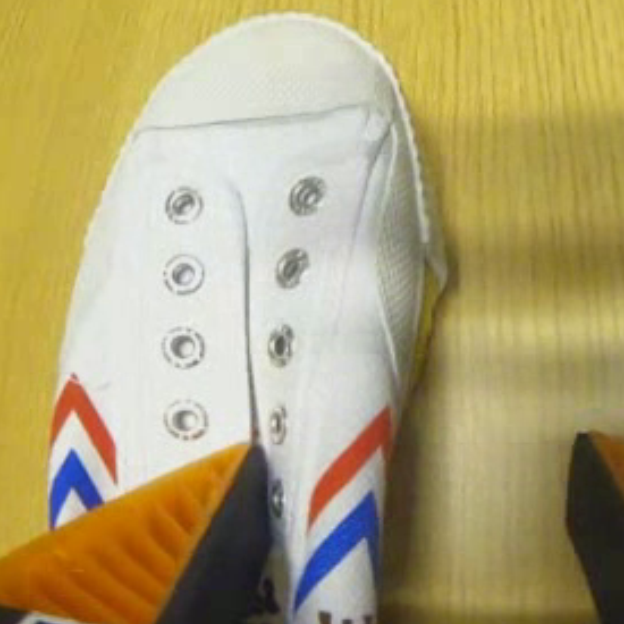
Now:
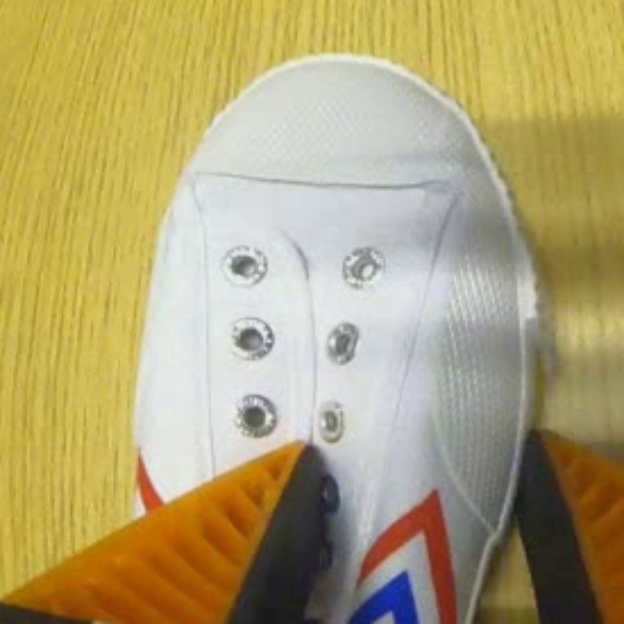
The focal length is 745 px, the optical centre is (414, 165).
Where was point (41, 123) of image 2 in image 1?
[500, 101]
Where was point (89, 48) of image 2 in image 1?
[537, 17]
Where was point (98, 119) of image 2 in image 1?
[583, 97]
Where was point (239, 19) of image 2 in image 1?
out of view
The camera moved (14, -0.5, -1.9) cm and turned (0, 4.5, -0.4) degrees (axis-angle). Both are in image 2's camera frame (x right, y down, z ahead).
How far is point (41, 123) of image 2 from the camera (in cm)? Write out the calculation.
Match in image 1: (500, 101)
Lens distortion: too large to triangulate
Depth by eye ~ 24.0 cm
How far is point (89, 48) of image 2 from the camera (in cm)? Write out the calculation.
Match in image 1: (537, 17)
Lens distortion: too large to triangulate
Depth by eye ~ 25.1 cm
